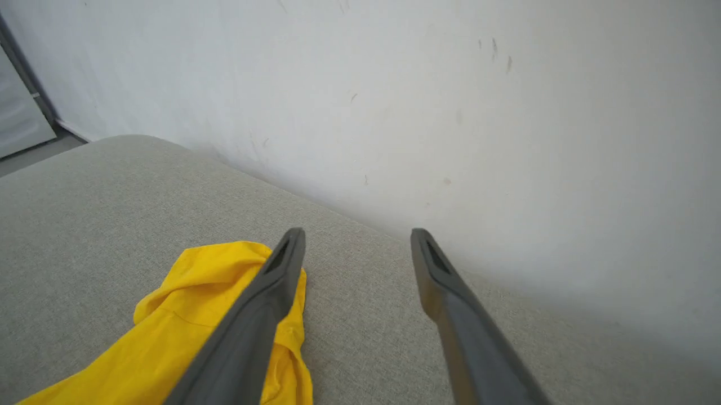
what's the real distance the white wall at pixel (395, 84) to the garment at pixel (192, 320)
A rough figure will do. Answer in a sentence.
I get 31 cm.

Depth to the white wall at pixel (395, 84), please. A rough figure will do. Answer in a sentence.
The depth is 33 cm.

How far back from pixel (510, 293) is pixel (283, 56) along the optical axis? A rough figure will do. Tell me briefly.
Estimated 9 cm.

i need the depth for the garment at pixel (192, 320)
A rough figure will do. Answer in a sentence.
I'd estimate 20 cm.

